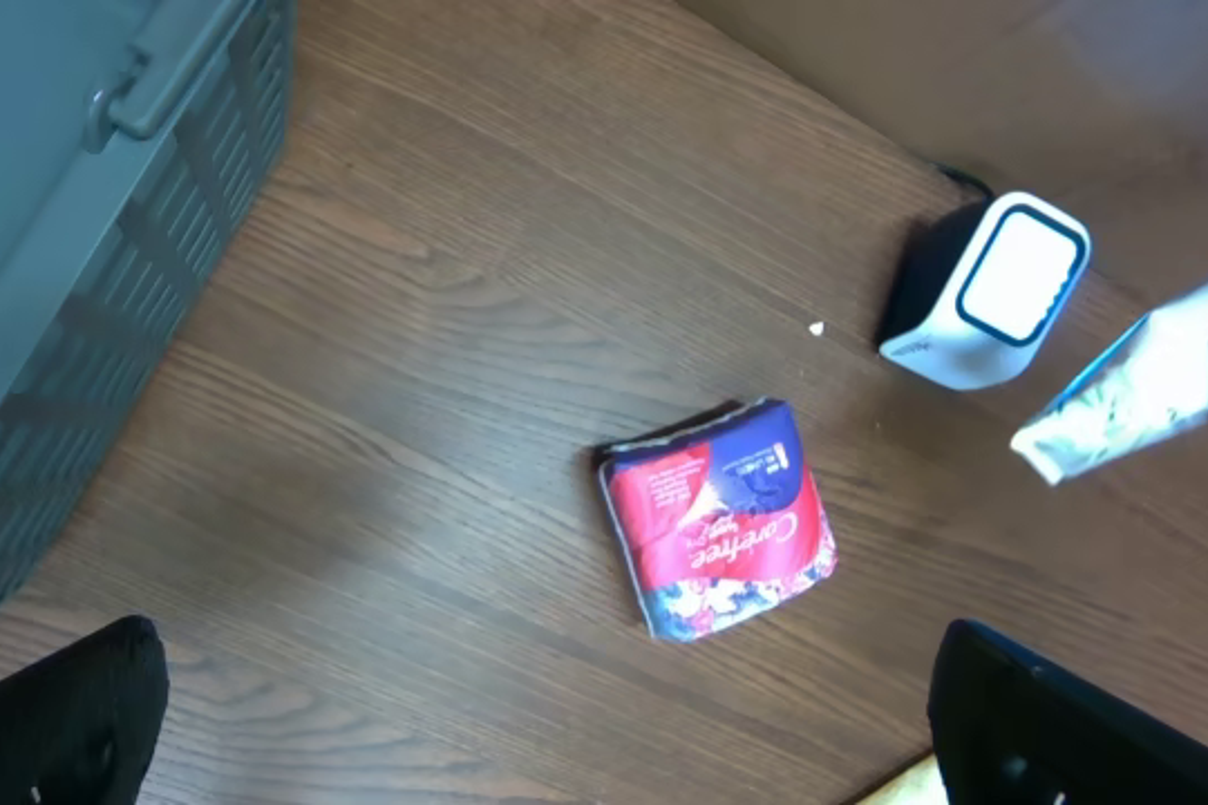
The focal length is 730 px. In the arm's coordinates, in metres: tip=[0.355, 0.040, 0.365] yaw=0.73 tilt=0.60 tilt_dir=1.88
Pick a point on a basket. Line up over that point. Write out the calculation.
Basket: at (23, 247)
Spot straight below the gripper: (373, 506)
Gap right in the picture: about -0.123 m
Gap up in the picture: about 0.094 m
Picture right, in the arm's axes = (cos(yaw), sin(yaw)) = (cos(0.73), sin(0.73)) = (0.745, 0.667)
Picture up, in the arm's axes = (-sin(yaw), cos(yaw)) = (-0.667, 0.745)
Move = gap right * picture right + gap up * picture up = -0.123 * (0.745, 0.667) + 0.094 * (-0.667, 0.745) = (-0.154, -0.012) m
Goal = tip + move = (0.355, 0.040) + (-0.154, -0.012) = (0.201, 0.028) m
Length of the move = sqrt((-0.154)^2 + (-0.012)^2) = 0.154 m
Lined up before the move (within 0.02 m)? 0.154 >= 0.02, so no
